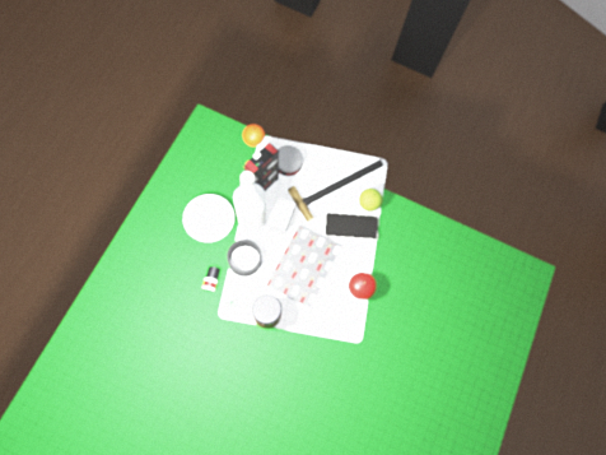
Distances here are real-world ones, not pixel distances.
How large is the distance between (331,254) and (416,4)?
4.701 feet

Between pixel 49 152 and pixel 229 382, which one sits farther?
pixel 49 152

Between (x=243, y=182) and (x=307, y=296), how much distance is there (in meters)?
0.382

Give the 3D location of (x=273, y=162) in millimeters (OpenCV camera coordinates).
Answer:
(-77, -167, 1308)

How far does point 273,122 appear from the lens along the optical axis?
8.160 feet

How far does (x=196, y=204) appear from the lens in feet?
4.569

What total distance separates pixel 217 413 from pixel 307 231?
1.709 feet

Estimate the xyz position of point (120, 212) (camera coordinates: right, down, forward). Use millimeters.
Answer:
(-818, -68, 2306)

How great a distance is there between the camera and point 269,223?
1348 mm

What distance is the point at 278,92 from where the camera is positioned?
100.08 inches

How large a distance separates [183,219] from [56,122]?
1.430 m

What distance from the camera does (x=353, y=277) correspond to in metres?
1.316

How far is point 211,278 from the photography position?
1.322 meters

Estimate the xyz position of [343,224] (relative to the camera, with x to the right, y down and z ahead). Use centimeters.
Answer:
(11.2, -0.7, 140.9)

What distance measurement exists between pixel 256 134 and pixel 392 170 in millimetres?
1161

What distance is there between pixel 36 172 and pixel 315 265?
5.304 feet

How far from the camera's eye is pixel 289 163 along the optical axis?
1.429 m

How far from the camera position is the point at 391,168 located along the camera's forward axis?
96.26 inches

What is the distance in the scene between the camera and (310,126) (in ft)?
8.175
